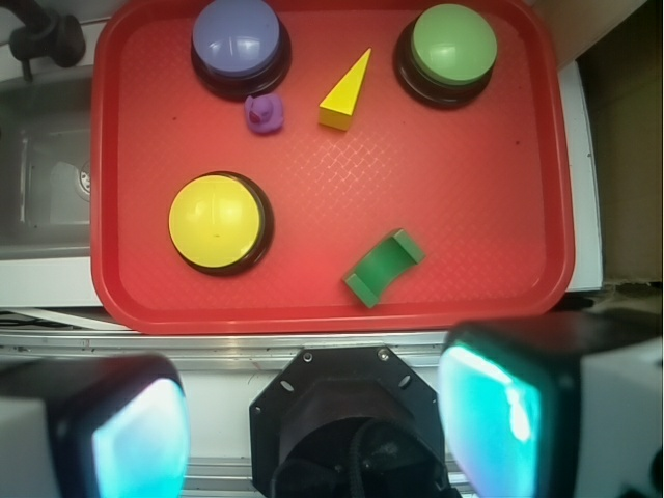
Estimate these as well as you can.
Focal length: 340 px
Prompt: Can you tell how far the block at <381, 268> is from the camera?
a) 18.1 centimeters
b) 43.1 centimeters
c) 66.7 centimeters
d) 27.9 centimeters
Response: d)

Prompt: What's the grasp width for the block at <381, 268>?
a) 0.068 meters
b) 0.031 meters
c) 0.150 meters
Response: b)

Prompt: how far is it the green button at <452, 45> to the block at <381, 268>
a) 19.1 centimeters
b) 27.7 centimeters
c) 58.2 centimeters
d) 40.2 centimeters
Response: a)

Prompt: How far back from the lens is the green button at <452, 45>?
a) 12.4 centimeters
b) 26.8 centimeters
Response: b)

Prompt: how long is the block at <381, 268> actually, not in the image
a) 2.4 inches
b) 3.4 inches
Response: a)

